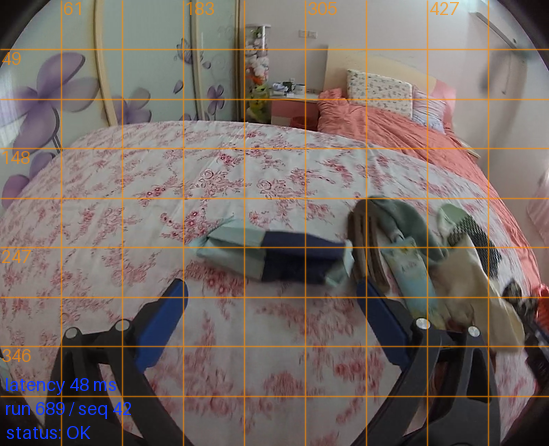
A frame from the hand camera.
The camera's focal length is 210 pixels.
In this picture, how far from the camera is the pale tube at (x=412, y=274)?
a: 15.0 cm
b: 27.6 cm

a

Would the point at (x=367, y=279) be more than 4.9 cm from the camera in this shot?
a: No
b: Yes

b

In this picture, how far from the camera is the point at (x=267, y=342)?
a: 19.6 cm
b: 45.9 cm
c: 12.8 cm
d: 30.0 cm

c

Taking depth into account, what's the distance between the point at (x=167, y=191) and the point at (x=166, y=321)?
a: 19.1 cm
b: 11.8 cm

a

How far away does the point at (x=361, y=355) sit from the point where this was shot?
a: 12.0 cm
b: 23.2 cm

a

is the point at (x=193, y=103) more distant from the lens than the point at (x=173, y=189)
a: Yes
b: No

a

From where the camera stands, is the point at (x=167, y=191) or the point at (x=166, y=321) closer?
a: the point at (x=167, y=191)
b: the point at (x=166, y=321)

b

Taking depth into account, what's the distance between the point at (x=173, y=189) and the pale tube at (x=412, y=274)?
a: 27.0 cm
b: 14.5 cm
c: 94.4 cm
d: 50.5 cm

a

